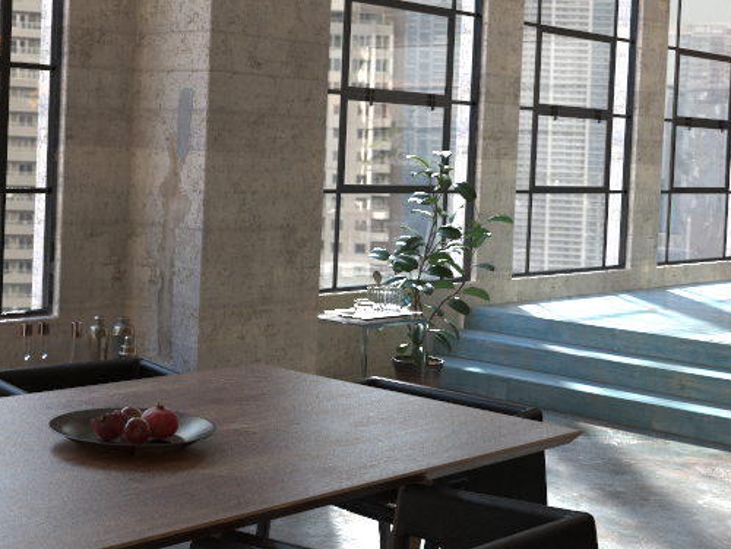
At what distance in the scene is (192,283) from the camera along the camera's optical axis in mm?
6535

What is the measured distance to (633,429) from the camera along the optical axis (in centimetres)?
771

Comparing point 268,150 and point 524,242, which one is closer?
point 268,150

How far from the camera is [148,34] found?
21.9 feet

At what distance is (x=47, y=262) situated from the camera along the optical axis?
21.4 ft

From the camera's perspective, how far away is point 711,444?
24.4 ft

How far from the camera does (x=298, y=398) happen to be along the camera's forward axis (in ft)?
13.4

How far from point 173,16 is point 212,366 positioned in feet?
5.92

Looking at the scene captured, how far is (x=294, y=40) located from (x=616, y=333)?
3085 millimetres

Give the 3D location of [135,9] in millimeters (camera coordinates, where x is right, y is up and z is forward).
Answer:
(-1212, 1399, 6706)

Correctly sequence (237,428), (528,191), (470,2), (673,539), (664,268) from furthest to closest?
(664,268)
(528,191)
(470,2)
(673,539)
(237,428)

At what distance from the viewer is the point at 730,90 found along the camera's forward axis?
12.5 meters

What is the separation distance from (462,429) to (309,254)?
11.2ft

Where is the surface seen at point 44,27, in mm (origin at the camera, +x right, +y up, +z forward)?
(-1612, 1244, 6349)

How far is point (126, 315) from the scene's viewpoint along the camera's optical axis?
6867 mm

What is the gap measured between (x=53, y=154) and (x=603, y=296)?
5.38 meters

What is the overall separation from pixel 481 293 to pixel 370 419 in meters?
4.18

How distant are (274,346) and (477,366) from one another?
6.80 feet

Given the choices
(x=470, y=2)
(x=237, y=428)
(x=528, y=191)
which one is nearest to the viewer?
(x=237, y=428)

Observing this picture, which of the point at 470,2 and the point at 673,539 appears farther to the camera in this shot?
the point at 470,2

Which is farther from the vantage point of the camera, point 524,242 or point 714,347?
point 524,242

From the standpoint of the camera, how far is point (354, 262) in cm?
844

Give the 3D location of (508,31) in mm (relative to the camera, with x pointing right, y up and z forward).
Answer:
(1022, 1753, 9440)
